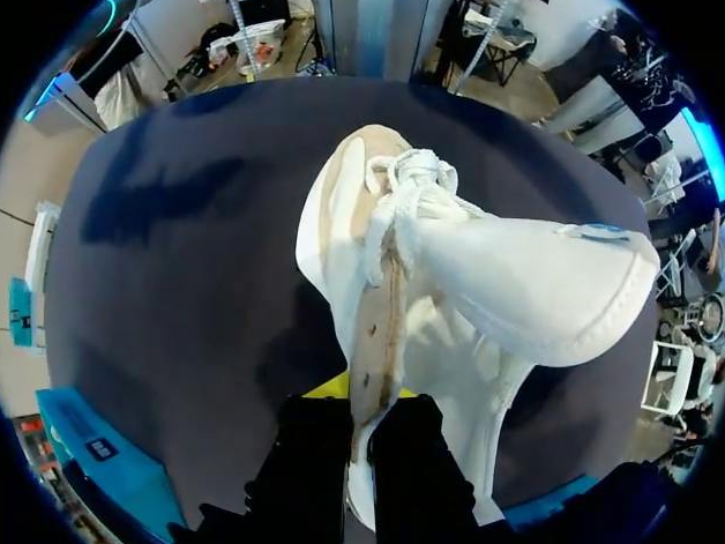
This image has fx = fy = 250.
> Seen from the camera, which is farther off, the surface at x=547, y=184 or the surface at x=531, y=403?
surface at x=547, y=184
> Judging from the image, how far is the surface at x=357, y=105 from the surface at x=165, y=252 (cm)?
32.3
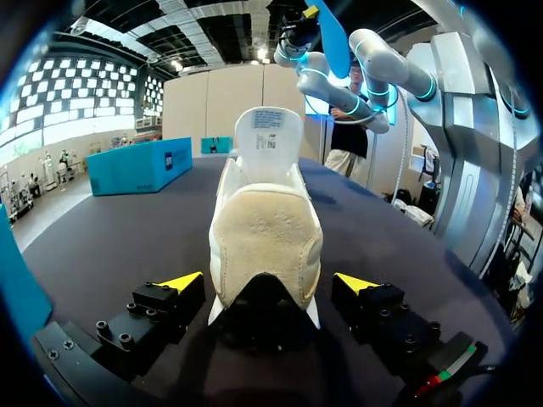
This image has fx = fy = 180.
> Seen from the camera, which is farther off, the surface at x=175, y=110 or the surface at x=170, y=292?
surface at x=175, y=110
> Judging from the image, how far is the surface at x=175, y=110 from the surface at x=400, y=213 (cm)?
285.0
